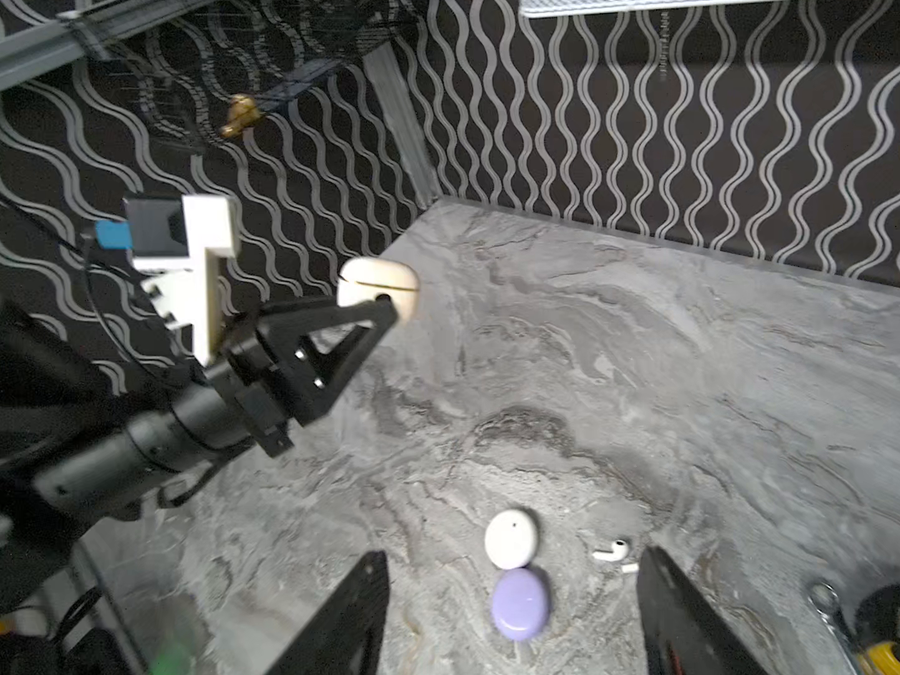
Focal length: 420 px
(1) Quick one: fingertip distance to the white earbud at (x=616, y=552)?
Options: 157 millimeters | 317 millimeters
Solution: 317 millimeters
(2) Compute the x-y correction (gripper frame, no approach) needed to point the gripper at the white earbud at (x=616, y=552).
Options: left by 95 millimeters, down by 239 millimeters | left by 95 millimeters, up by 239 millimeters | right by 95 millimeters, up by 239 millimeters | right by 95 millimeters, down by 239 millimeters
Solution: right by 95 millimeters, down by 239 millimeters
